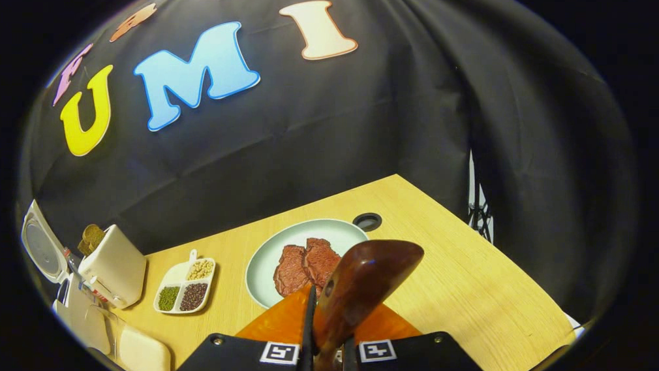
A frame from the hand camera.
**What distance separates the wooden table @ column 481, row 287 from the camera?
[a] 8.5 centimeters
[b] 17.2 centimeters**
b

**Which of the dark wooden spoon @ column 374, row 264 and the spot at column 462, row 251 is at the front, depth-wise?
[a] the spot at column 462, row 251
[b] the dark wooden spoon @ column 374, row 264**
b

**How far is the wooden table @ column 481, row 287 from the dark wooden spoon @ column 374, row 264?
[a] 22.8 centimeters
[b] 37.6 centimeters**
a

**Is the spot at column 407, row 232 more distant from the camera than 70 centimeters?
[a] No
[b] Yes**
a

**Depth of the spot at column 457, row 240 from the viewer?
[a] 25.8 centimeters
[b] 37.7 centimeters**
a

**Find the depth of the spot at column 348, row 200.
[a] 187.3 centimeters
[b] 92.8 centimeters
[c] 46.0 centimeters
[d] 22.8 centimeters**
c

